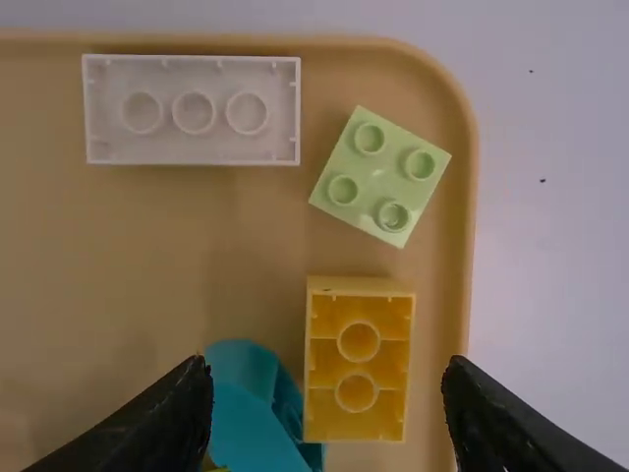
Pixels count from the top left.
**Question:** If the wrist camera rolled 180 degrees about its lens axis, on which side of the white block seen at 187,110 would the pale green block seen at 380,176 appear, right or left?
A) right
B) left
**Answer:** B

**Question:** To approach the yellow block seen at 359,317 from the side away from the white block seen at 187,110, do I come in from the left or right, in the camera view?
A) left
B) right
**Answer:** B

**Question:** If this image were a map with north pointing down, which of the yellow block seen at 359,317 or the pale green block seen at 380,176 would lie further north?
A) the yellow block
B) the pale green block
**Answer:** A

